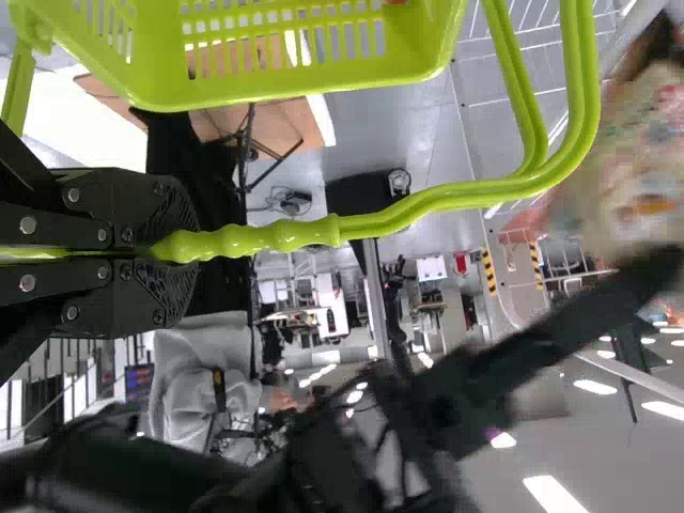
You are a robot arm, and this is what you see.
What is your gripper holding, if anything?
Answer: A bright green handle
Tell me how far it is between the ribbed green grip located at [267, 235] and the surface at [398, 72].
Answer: Roughly 22.3 centimeters.
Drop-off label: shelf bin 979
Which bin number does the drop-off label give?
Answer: Shelf bin 979
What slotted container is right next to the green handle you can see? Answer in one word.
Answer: Basket
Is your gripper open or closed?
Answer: It is closed around something.
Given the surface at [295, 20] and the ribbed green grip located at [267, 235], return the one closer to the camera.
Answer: The ribbed green grip located at [267, 235].
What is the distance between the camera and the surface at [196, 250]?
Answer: Roughly 18.0 centimeters.
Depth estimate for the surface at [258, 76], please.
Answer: Roughly 34.0 centimeters.
